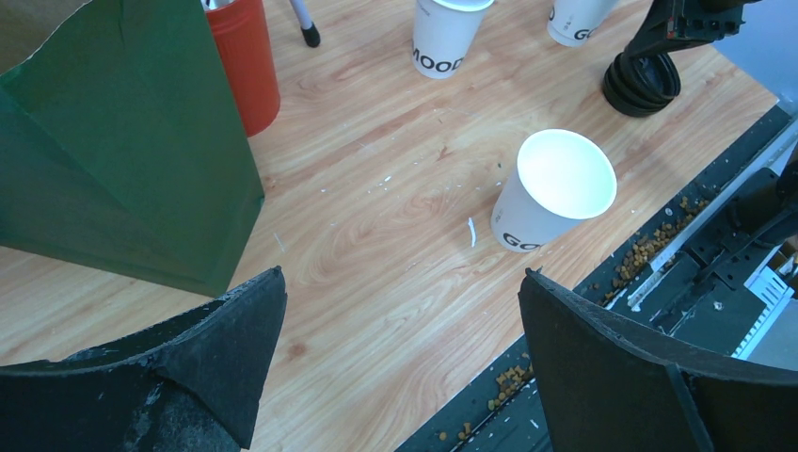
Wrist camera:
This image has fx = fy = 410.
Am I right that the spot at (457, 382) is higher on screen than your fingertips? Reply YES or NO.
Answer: NO
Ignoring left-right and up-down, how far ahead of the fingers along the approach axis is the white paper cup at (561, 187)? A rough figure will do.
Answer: 17 centimeters
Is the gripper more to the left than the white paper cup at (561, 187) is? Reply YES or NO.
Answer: YES
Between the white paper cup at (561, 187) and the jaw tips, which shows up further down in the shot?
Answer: the jaw tips
